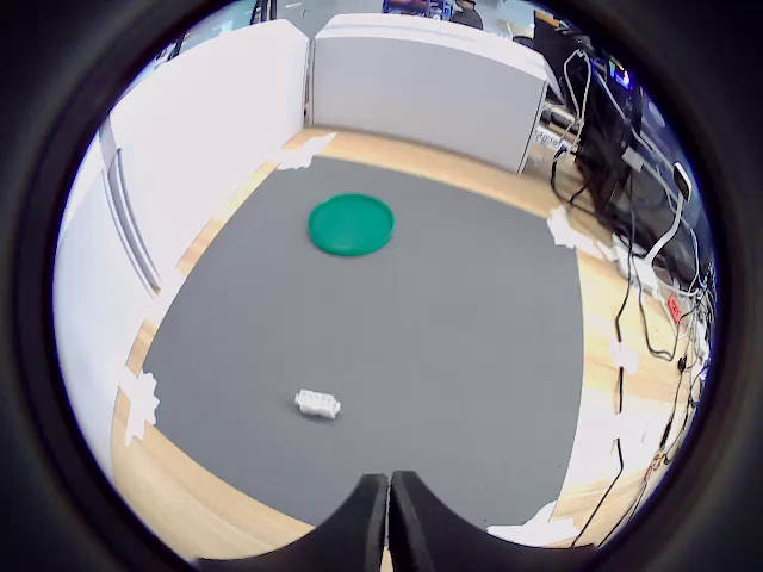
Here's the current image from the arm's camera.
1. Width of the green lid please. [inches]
3.3 inches
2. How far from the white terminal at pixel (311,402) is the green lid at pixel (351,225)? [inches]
7.1 inches
